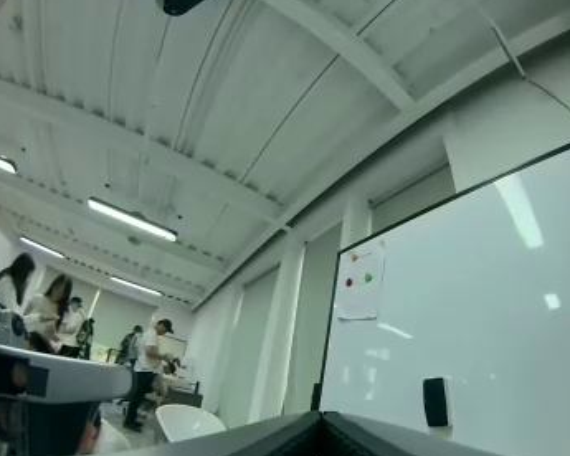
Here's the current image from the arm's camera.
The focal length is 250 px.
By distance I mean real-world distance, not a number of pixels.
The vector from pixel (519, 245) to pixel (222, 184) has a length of two hundred forty-four centimetres.
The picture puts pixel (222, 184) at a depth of two hundred fifty-three centimetres.
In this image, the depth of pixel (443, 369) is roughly forty-four centimetres.
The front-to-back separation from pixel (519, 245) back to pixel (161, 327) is three hundred eighteen centimetres.
